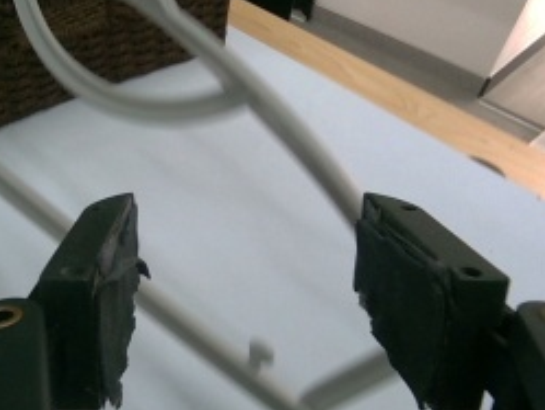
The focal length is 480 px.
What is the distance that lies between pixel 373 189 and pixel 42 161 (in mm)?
270

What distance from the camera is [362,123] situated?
464 millimetres

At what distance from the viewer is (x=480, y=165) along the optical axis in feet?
1.466

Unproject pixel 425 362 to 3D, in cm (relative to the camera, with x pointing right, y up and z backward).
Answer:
(2.4, -2.6, -8.1)

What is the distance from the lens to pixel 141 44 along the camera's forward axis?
439 mm

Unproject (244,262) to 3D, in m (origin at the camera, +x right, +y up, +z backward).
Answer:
(-0.021, -0.039, -0.330)

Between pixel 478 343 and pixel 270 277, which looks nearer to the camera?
pixel 478 343

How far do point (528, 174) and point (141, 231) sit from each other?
0.363m

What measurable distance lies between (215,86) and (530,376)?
1.436ft

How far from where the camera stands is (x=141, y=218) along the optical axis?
341 mm

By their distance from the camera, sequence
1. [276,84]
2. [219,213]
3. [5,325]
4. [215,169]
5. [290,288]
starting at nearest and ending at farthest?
1. [5,325]
2. [290,288]
3. [219,213]
4. [215,169]
5. [276,84]

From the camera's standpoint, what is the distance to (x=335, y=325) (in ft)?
1.015

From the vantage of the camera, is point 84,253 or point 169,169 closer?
point 84,253

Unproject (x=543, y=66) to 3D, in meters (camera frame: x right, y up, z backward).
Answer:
(1.013, 0.522, -1.943)

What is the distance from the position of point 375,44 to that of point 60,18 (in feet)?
5.584

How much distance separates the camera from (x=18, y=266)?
0.969 ft

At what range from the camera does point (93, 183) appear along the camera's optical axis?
14.04 inches

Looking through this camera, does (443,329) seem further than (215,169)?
No

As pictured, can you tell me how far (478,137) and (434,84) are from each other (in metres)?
1.342

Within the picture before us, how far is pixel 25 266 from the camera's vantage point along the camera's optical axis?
0.972 feet

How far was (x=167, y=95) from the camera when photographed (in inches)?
17.68

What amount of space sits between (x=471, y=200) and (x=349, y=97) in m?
0.157

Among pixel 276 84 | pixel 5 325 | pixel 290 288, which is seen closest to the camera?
pixel 5 325
